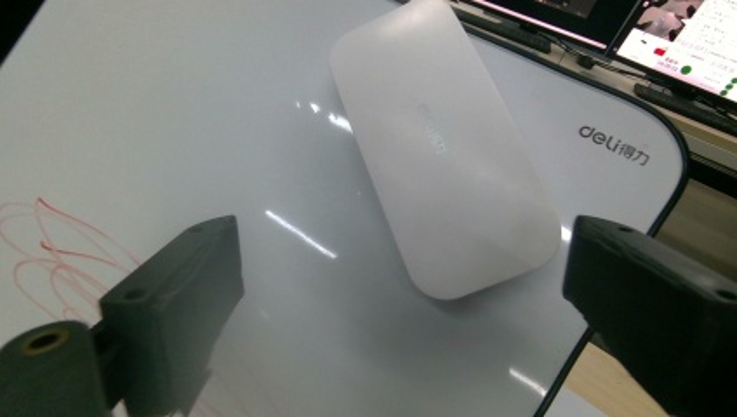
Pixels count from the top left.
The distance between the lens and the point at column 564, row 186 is 0.164 m.
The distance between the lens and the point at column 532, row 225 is 0.143 m.
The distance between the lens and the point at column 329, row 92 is 0.205 m.
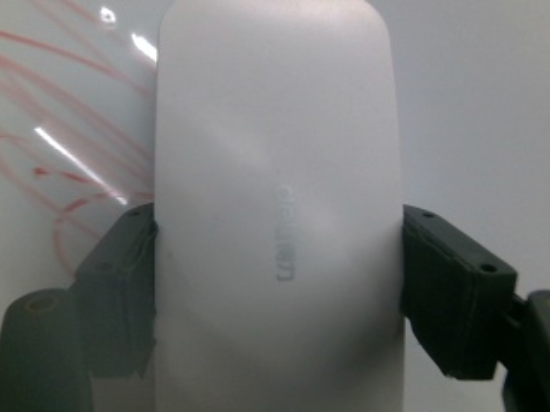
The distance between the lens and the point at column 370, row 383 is 0.085 m.
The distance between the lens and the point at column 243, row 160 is 0.082 m.
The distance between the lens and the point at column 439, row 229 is 0.083 m.
